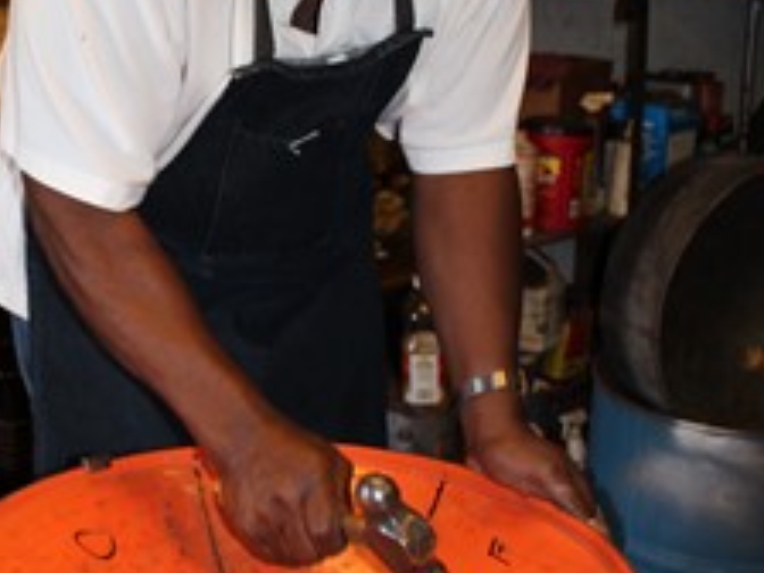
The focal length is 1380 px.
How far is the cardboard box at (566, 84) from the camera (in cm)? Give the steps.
Opposite edges: (524, 89), (612, 89)
Actual size ≈ 20.2 cm
Size in pixels = 612 − 524 = 88 px
Distance = focal length × actual size ÷ size in pixels = 1380 × 20.2 ÷ 88 = 316.8 cm
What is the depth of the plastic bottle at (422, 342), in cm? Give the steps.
Opposite edges: (417, 277), (416, 409)
Actual size ≈ 26.2 cm
Size in pixels = √((417 − 416)² + (409 − 277)²) = 132 px
Distance = focal length × actual size ÷ size in pixels = 1380 × 26.2 ÷ 132 = 273.9 cm
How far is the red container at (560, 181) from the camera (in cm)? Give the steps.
Opposite edges: (554, 125), (559, 238)
Actual size ≈ 25.1 cm
Size in pixels = √((559 − 554)² + (238 − 125)²) = 113 px
Distance = focal length × actual size ÷ size in pixels = 1380 × 25.1 ÷ 113 = 306.5 cm
